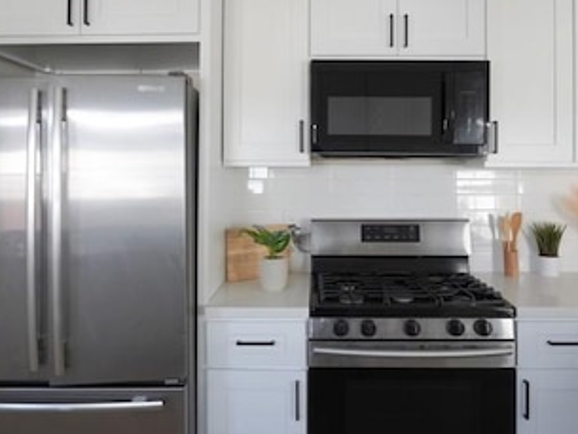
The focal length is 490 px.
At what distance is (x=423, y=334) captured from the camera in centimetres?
181

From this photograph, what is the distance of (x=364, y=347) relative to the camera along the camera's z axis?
1.83m

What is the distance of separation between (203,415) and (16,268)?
0.85 meters

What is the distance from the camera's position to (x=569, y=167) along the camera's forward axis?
221 cm

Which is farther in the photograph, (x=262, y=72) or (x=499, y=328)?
(x=262, y=72)

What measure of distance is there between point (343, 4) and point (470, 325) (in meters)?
1.43

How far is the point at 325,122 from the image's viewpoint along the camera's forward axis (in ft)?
6.86

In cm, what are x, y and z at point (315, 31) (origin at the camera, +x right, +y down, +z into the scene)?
(12, -83, 212)

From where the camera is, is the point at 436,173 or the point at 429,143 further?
the point at 436,173

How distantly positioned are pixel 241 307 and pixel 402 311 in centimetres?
59

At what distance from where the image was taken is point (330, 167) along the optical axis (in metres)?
2.48

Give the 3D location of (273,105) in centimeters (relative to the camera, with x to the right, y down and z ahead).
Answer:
(-6, -51, 218)

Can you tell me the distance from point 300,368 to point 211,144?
92cm

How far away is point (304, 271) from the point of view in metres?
2.52

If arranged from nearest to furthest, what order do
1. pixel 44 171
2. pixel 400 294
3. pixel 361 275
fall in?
pixel 44 171, pixel 400 294, pixel 361 275

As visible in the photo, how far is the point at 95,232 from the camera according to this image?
1723 mm

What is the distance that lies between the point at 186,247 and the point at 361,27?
1.21 metres

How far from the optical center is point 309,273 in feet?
8.16

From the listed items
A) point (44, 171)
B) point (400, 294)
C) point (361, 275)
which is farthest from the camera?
point (361, 275)

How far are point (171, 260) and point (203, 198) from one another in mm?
283

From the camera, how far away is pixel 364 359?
183 cm

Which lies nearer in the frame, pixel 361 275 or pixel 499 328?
pixel 499 328

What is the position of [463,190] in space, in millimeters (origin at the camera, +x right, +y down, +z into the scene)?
(884, -140, 2447)
